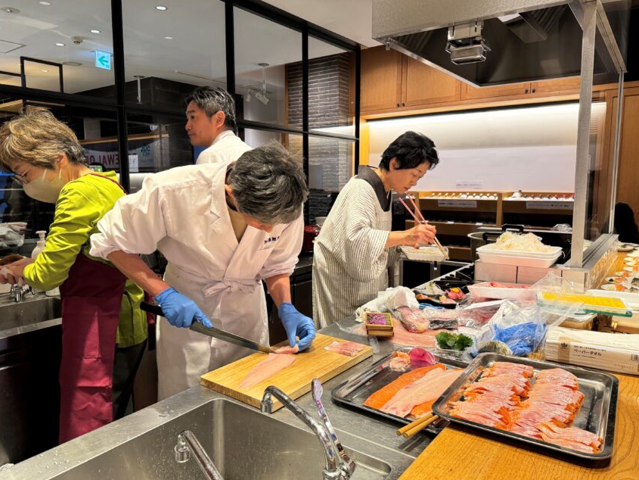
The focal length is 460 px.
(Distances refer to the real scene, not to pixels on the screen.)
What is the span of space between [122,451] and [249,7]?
386 cm

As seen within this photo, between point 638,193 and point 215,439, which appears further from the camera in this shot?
point 638,193

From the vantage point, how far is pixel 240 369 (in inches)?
52.7

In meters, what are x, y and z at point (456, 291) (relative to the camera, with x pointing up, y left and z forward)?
(-0.24, -0.63, 2.13)

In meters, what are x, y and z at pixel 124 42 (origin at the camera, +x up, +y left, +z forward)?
(1.36, 1.34, 3.16)

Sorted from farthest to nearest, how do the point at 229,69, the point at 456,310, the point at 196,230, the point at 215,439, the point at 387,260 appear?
the point at 229,69, the point at 387,260, the point at 456,310, the point at 196,230, the point at 215,439

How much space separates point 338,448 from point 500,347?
2.45 ft

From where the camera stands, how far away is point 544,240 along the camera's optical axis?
8.59 feet

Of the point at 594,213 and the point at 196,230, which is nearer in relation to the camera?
the point at 196,230

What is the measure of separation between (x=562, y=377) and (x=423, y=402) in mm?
349

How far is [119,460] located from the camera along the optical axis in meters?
1.02

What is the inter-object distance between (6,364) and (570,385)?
2084mm

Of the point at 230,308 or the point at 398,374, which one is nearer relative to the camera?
the point at 398,374

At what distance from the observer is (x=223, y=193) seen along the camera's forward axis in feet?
5.00

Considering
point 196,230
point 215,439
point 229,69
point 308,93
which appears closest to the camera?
point 215,439

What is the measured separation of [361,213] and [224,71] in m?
2.43

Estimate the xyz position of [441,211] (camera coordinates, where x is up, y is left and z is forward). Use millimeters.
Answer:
(316, -1356, 5137)

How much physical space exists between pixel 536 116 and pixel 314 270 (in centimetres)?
354

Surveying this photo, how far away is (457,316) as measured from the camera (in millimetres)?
1768

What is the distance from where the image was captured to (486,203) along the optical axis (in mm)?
4817

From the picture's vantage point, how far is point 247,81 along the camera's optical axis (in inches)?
180

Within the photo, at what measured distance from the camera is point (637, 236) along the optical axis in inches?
156

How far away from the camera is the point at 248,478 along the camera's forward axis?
1.18m
